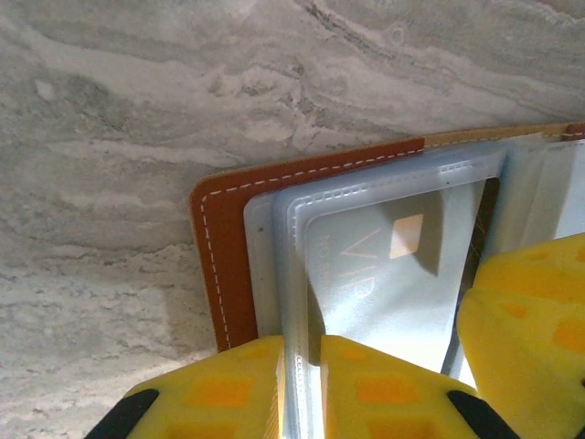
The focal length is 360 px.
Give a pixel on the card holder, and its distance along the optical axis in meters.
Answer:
[220,257], 0.077 meters

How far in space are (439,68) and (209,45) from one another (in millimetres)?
53

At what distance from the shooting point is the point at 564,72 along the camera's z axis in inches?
3.89

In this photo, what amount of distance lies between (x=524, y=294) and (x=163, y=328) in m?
0.090

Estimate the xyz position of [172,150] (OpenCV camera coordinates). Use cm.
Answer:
(-2.4, -1.4, 6.9)

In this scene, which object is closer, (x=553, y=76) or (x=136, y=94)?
(x=136, y=94)

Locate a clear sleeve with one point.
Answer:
[270,275]

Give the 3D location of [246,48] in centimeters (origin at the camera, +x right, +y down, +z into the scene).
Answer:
(-0.9, -3.2, 6.6)

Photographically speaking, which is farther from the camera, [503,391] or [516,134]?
[516,134]

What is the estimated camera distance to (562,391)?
63 millimetres

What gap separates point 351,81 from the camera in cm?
7.7

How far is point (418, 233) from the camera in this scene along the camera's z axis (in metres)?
0.089

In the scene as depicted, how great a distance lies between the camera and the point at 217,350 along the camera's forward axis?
0.089 metres

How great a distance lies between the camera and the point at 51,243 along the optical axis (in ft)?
0.226

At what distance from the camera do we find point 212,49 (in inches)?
2.53

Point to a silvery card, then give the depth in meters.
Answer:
[384,275], 0.091 meters

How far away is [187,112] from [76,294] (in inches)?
1.79

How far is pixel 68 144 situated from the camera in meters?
0.062
